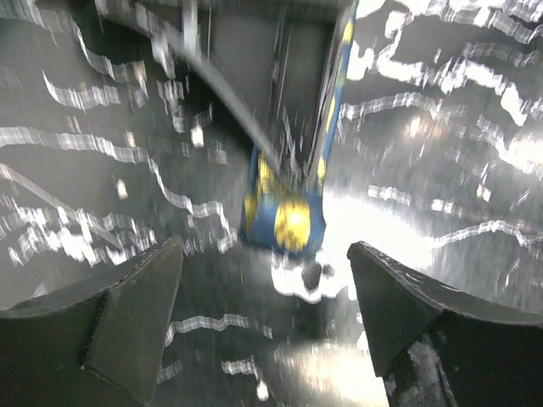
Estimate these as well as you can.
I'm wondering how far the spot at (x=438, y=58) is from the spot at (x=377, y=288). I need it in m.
about 0.16m
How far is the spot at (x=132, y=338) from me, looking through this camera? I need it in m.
about 0.10m
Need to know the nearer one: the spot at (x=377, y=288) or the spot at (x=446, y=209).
the spot at (x=377, y=288)
